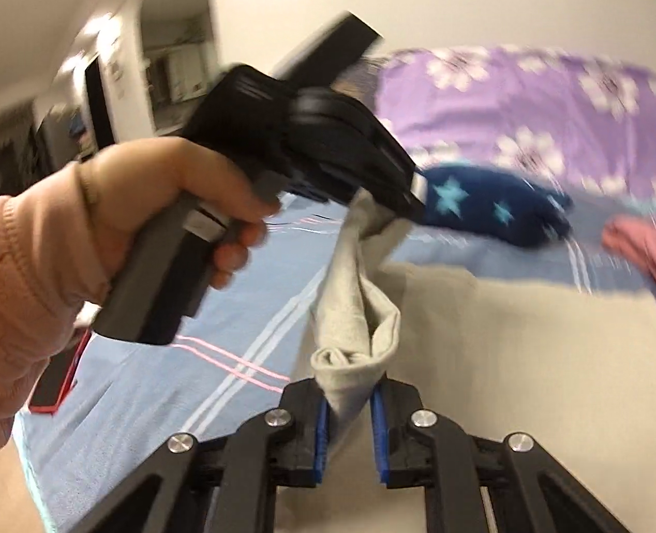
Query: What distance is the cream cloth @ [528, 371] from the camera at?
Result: 20.2 cm
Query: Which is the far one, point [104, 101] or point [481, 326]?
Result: point [104, 101]
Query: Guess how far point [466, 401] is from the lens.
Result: 19.6 cm
